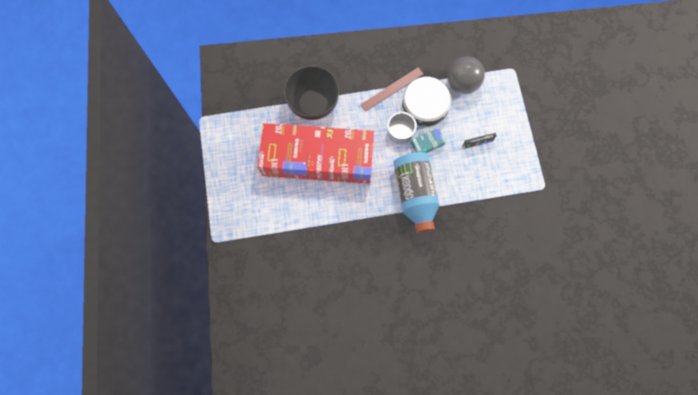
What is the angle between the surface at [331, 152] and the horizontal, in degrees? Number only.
0

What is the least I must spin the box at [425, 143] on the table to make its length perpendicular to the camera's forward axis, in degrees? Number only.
24

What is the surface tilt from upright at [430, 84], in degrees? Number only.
90

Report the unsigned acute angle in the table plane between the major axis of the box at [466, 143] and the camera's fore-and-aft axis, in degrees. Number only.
79

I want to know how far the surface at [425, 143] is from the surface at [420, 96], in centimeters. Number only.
8.3

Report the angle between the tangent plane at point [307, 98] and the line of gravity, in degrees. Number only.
90

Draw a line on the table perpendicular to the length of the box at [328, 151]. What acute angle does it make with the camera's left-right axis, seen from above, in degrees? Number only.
83

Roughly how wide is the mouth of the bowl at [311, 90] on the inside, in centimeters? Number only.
9.3

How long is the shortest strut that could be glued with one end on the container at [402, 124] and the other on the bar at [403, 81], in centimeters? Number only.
4.3

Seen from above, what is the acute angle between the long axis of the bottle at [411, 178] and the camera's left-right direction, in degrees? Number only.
80

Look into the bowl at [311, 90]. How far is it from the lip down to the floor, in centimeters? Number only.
4.8

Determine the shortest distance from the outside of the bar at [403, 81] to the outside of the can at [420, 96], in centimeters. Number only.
0.9

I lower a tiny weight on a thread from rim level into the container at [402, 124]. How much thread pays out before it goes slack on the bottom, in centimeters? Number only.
2.6

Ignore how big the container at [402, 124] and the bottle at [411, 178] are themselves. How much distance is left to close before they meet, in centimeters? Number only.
4.0

